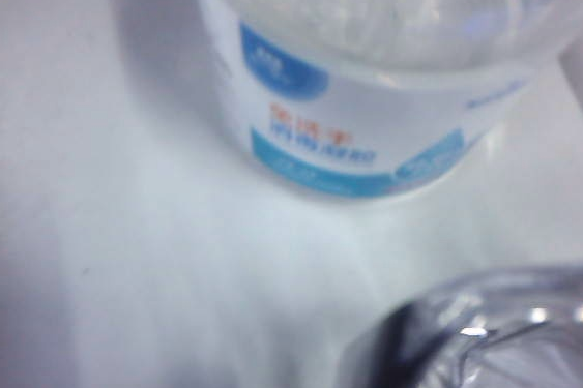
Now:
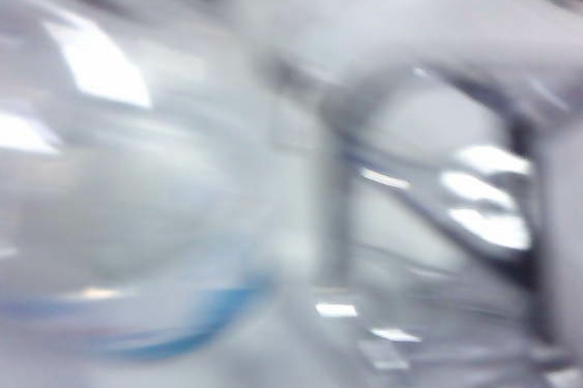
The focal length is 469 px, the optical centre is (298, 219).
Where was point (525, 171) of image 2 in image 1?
out of view
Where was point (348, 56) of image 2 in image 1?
out of view
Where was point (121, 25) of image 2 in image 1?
out of view
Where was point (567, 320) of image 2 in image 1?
out of view
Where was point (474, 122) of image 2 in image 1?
out of view
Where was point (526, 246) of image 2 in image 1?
out of view
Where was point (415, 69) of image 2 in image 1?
out of view
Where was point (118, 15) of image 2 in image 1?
out of view
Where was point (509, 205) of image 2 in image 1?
out of view
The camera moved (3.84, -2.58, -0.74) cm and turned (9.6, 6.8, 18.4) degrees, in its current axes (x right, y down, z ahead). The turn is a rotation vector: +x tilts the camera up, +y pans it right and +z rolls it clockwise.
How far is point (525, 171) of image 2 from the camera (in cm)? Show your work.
Match in image 1: out of view, so can't triangulate
Depth ≈ 18.4 cm
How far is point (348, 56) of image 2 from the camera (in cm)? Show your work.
Match in image 1: out of view, so can't triangulate
Depth ≈ 20.5 cm
